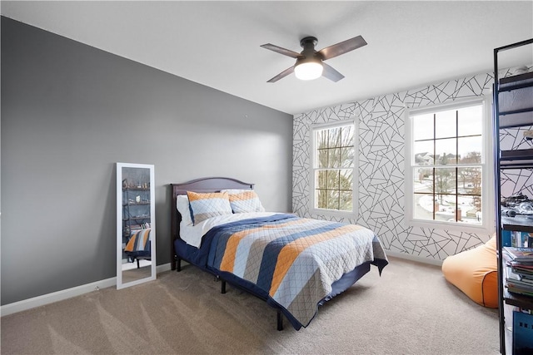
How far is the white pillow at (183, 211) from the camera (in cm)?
309.6
